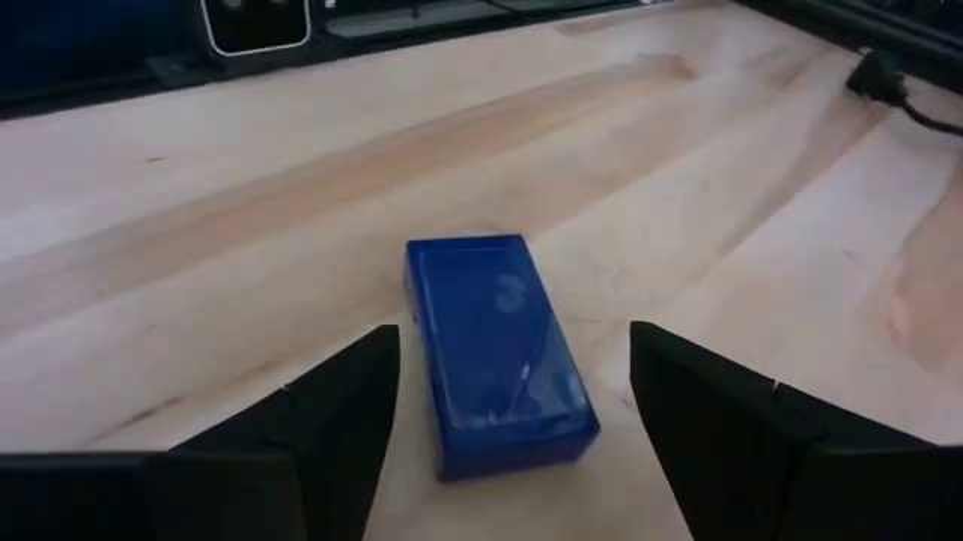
* **tool-frame planar gripper move to the blue block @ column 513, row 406:** 0.1 in left, then 0.3 in down
